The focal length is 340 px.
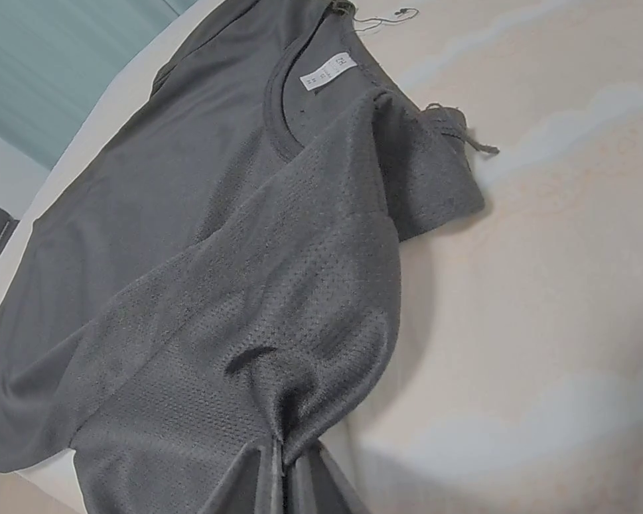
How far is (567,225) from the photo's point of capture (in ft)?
0.282

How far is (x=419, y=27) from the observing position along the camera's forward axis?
0.557 feet

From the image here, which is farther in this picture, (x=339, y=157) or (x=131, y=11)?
(x=131, y=11)

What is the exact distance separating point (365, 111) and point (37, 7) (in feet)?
7.206

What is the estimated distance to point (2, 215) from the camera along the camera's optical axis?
1.691m

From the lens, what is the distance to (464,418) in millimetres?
77

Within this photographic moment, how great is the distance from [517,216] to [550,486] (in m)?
0.071

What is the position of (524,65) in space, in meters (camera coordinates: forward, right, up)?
(0.119, 0.084, 0.076)

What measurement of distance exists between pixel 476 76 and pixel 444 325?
106 millimetres

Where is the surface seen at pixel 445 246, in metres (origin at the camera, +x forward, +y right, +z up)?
(0.102, 0.038, 0.003)

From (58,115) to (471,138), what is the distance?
255.3 centimetres

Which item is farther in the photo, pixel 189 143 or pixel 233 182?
pixel 189 143

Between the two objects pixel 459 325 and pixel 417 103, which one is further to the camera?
pixel 417 103

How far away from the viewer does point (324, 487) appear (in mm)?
65

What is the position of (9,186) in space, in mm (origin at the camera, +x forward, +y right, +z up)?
(1855, -2243, 533)

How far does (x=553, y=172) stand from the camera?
9.5 centimetres

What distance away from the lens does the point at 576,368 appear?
0.226ft

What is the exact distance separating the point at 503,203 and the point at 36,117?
269.4cm

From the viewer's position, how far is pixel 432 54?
15.2 cm

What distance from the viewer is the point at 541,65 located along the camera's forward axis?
11.5 cm

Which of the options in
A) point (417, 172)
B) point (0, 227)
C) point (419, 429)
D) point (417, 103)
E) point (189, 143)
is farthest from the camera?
point (0, 227)

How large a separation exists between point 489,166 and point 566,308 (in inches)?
2.06

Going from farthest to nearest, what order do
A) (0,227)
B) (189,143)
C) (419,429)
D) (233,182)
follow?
(0,227) → (189,143) → (233,182) → (419,429)
